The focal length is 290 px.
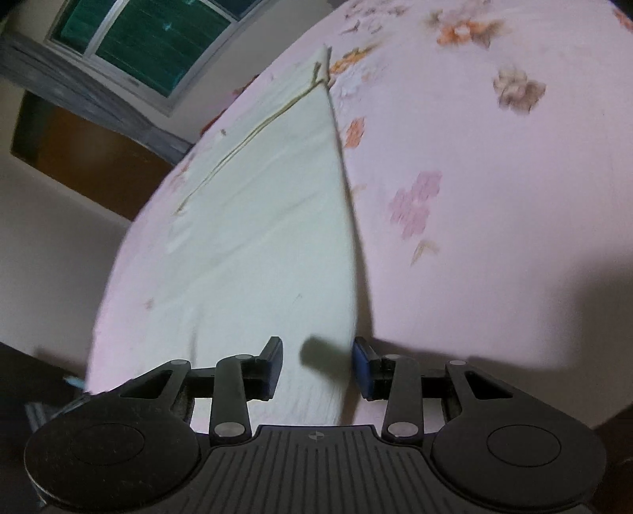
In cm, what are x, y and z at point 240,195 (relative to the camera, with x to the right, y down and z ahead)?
(-9.5, -9.8, 35.9)

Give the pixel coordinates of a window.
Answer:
(150,35)

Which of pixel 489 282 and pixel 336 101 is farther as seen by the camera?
pixel 336 101

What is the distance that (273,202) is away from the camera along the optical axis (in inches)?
11.43

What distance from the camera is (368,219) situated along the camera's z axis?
19.8 centimetres

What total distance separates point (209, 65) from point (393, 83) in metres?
1.87

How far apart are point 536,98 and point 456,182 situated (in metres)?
0.09

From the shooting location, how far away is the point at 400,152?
199 mm

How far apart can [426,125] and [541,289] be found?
0.15 m

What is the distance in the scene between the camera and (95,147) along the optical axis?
1.64 meters

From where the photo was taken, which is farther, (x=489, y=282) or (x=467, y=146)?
(x=467, y=146)

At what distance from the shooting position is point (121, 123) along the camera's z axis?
4.856ft

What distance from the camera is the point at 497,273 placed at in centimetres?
12.4

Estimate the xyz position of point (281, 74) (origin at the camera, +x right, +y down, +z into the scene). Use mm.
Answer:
(-64, -390, 481)

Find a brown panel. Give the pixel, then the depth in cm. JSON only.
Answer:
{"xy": [91, 157], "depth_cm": 168.6}

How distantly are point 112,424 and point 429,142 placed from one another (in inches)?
8.88

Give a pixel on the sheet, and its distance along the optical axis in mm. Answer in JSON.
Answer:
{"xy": [494, 237], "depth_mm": 131}

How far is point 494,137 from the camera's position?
0.15 m

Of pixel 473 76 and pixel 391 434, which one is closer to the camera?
pixel 391 434

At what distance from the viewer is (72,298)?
1631mm
